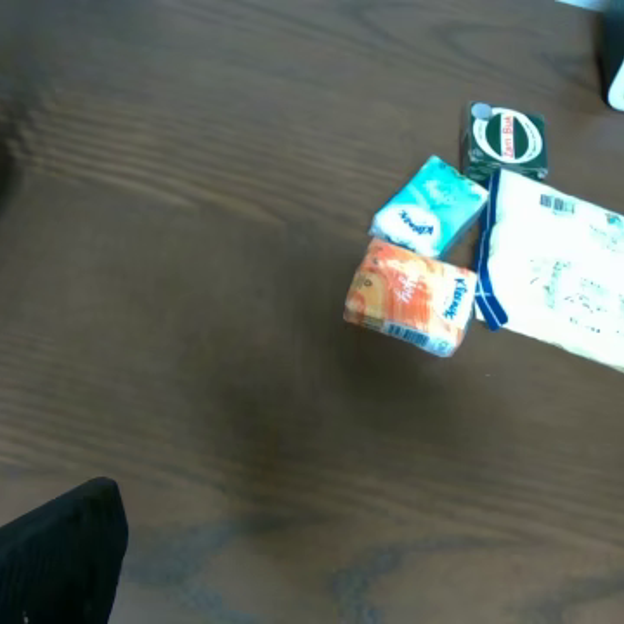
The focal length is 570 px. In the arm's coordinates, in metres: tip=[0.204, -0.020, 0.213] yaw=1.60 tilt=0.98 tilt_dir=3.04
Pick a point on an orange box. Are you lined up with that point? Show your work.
Orange box: at (409, 297)
Going straight down, the gripper lands at: (300, 585)
Offset right in the image ≈ 0.050 m
Offset up in the image ≈ 0.160 m
Image right, in the arm's axes = (cos(yaw), sin(yaw)) = (cos(1.60), sin(1.60)) = (-0.029, 1.000)
Image up, in the arm's axes = (-sin(yaw), cos(yaw)) = (-1.000, -0.029)
Move = offset right × image right + offset up × image up = 0.050 × (-0.029, 1.000) + 0.160 × (-1.000, -0.029) = (-0.161, 0.045) m
Goal = tip + move = (0.204, -0.020) + (-0.161, 0.045) = (0.043, 0.025) m
Distance to move = √((-0.161)² + 0.045²) = 0.167 m
Lined up (within 0.02 m)? 0.167 ≥ 0.02, so no
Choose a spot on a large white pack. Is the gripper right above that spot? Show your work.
Large white pack: at (602, 286)
Going straight down, the gripper lands at: (300, 585)
Offset right in the image ≈ 0.173 m
Offset up in the image ≈ 0.175 m
Image right, in the arm's axes = (cos(yaw), sin(yaw)) = (cos(1.60), sin(1.60)) = (-0.029, 1.000)
Image up, in the arm's axes = (-sin(yaw), cos(yaw)) = (-1.000, -0.029)
Move = offset right × image right + offset up × image up = 0.173 × (-0.029, 1.000) + 0.175 × (-1.000, -0.029) = (-0.180, 0.168) m
Goal = tip + move = (0.204, -0.020) + (-0.180, 0.168) = (0.024, 0.148) m
Distance to move = √((-0.180)² + 0.168²) = 0.246 m
Lined up (within 0.02 m)? 0.246 ≥ 0.02, so no
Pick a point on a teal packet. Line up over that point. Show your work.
Teal packet: at (432, 210)
Going straight down, the gripper lands at: (300, 585)
Offset right in the image ≈ 0.064 m
Offset up in the image ≈ 0.224 m
Image right, in the arm's axes = (cos(yaw), sin(yaw)) = (cos(1.60), sin(1.60)) = (-0.029, 1.000)
Image up, in the arm's axes = (-sin(yaw), cos(yaw)) = (-1.000, -0.029)
Move = offset right × image right + offset up × image up = 0.064 × (-0.029, 1.000) + 0.224 × (-1.000, -0.029) = (-0.226, 0.058) m
Goal = tip + move = (0.204, -0.020) + (-0.226, 0.058) = (-0.022, 0.038) m
Distance to move = √((-0.226)² + 0.058²) = 0.233 m
Lined up to begin with (within 0.02 m)? 0.233 ≥ 0.02, so no
